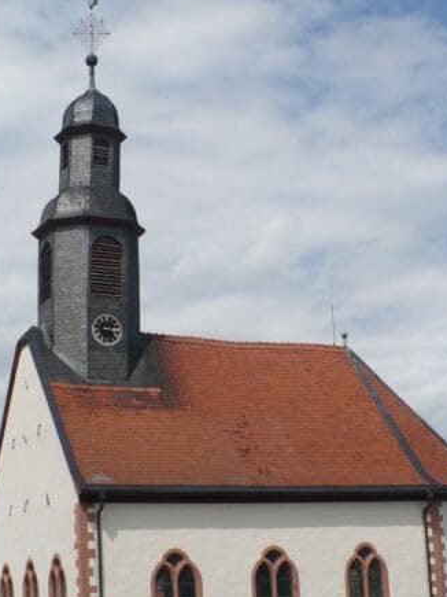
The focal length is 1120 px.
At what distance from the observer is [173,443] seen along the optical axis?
29306mm

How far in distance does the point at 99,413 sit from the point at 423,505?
9.50 metres

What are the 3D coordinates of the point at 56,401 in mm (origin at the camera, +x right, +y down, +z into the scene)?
(-4306, 2663, 28952)

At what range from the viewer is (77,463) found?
27446 millimetres

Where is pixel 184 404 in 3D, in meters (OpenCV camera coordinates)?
(-1.07, 2.91, 30.79)

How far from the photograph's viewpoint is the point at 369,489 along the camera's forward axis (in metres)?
30.4

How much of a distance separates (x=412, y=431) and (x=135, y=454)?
9665mm

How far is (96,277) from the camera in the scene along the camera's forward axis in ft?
102

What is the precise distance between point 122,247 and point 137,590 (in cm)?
965

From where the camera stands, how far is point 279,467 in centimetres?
3003

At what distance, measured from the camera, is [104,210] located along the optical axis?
31471mm

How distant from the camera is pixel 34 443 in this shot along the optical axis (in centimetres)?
3014

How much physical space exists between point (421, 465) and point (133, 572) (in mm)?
9445

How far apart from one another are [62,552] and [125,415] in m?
3.92

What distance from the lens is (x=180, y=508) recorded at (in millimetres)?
28139

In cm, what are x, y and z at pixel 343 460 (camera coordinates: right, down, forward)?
(333, 450, 3111)

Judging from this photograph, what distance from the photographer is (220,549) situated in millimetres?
28453

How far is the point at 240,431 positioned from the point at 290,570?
396 centimetres
